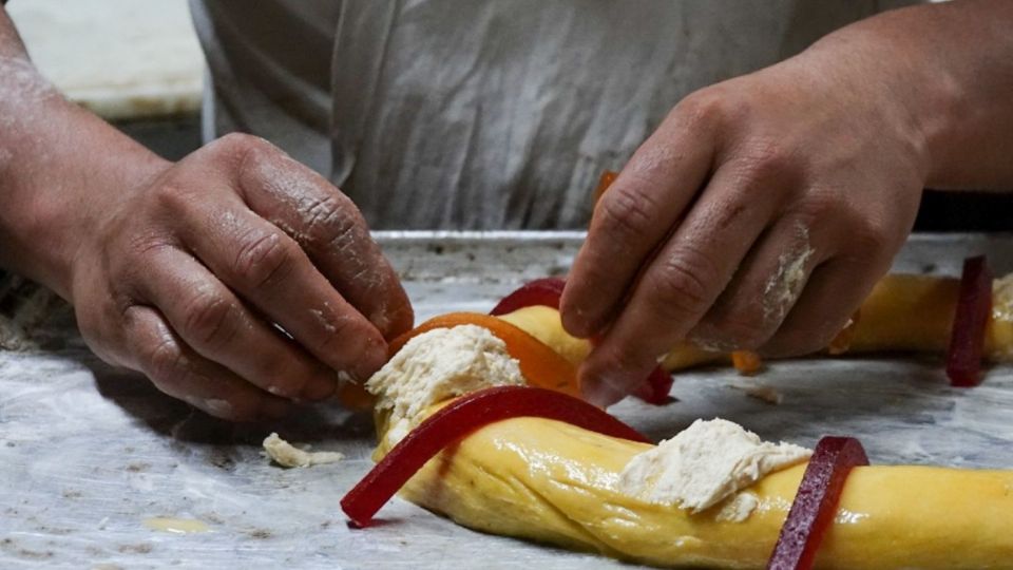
Depth of the spot at (448, 424) from the viewer? Answer: Approximately 0.733 meters.
I'd like the distance from the camera to the spot at (509, 416). Answer: Approximately 0.746 meters.
Estimate the camera's range to the red candied fruit strip at (463, 426). Answer: Approximately 0.738 meters.
Is the spot at (796, 231) nearer than 0.5 meters to the camera or not? Return a boolean. Answer: False
If you measured straight from the red candied fruit strip at (463, 426) to the crumb of dough at (705, 464) with a ruler, what would you get? Answer: Approximately 0.093 meters.
Kindly provide the distance between the spot at (448, 424) and the spot at (509, 416). Answer: Approximately 0.026 meters.
Estimate the camera's range to the crumb of dough at (705, 464). Answer: Approximately 0.699 meters.
how far is the spot at (583, 286) from the spot at (796, 231) in real life Answer: Approximately 0.081 meters.
